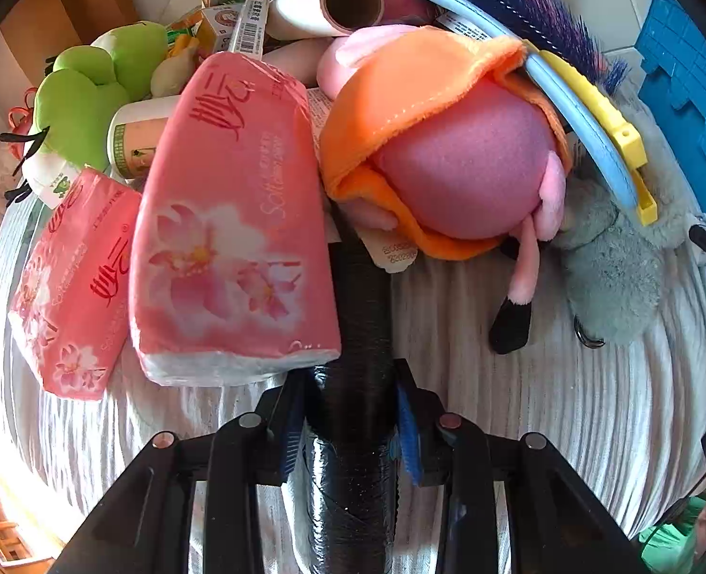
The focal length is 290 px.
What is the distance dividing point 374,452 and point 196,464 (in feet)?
0.195

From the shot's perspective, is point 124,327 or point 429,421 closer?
point 429,421

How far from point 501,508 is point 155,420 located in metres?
0.179

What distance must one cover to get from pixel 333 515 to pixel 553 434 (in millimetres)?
113

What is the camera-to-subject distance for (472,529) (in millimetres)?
39

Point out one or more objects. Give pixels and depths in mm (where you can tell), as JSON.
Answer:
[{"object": "white striped cloth", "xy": [561, 420], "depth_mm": 111}, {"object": "large pink tissue pack", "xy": [234, 235]}, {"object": "cardboard tube", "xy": [343, 3]}, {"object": "grey plush", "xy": [619, 264]}, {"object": "green plush", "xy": [86, 97]}]

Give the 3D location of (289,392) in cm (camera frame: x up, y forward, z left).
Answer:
(-3.5, 9.1, 2.1)

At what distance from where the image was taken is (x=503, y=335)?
12.0 cm

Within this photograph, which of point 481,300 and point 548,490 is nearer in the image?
point 548,490

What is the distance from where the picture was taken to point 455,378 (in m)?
0.122

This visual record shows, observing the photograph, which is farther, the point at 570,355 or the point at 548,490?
the point at 570,355

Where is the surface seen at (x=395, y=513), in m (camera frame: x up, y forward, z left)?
(-0.088, 0.088, -0.017)

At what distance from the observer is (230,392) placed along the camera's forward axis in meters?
0.119

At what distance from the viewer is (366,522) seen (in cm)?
7.9

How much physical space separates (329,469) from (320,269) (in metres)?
0.069

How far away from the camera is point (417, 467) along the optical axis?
2.57 inches

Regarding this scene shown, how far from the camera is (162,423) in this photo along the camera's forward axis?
0.113 metres

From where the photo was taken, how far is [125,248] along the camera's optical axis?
0.410ft
